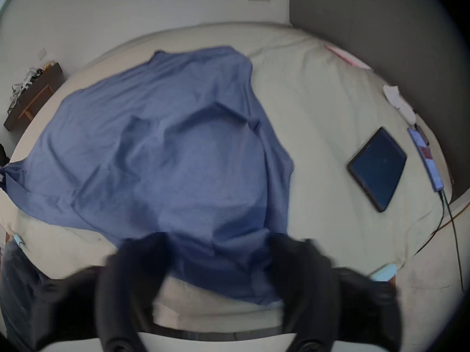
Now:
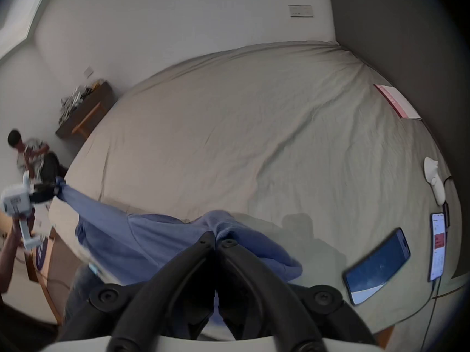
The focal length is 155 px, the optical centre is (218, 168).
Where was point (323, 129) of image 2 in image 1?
[273, 57]
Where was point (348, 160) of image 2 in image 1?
[304, 75]
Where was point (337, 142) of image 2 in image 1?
[289, 64]
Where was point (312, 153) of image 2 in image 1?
[262, 68]
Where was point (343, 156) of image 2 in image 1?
[298, 72]
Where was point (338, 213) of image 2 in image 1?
[308, 108]
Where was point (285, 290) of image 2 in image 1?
on the gripper
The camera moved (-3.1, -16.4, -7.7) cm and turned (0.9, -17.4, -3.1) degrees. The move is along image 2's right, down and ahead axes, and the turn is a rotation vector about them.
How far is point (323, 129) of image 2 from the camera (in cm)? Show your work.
Match in image 1: (273, 57)
Lens distortion: too large to triangulate
Estimated depth ≈ 33.5 cm
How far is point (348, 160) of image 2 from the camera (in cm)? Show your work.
Match in image 1: (304, 75)
Lens distortion: too large to triangulate
Estimated depth ≈ 27.0 cm
